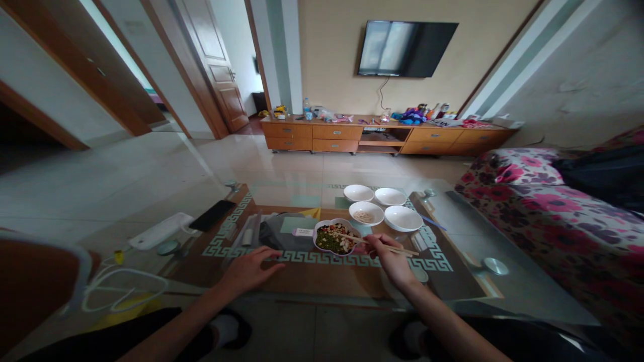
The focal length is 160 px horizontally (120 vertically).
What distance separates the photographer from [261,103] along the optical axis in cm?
382.4

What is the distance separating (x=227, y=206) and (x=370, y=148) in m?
1.758

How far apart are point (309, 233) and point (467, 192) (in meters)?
1.346

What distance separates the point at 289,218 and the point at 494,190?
126.9 cm

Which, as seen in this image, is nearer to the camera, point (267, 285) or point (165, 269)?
point (267, 285)

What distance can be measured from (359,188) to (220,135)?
8.896 ft

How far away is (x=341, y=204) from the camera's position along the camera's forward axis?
2.138 feet

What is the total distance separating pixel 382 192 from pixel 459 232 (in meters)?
0.980

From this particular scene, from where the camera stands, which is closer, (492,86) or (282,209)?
(282,209)

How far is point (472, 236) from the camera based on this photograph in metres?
1.087

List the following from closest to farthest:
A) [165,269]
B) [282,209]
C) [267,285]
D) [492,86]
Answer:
[267,285] < [165,269] < [282,209] < [492,86]

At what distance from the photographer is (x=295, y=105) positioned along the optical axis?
1781 millimetres

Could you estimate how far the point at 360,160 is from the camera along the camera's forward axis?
1.973 meters

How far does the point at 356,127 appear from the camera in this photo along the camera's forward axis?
65.98 inches

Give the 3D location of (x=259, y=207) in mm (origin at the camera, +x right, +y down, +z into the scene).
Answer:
(-397, 231, 1048)

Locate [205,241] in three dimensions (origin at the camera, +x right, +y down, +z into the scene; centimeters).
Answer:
(-42.3, 29.6, 58.1)

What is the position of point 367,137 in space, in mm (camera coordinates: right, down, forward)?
(545, -659, 1753)

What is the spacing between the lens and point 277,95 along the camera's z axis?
1.727 metres

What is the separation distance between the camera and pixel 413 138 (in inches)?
67.85

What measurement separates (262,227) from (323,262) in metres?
0.433

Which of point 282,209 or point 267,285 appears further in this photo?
point 282,209

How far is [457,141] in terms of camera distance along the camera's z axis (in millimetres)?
1771

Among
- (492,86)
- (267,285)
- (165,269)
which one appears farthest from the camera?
(492,86)
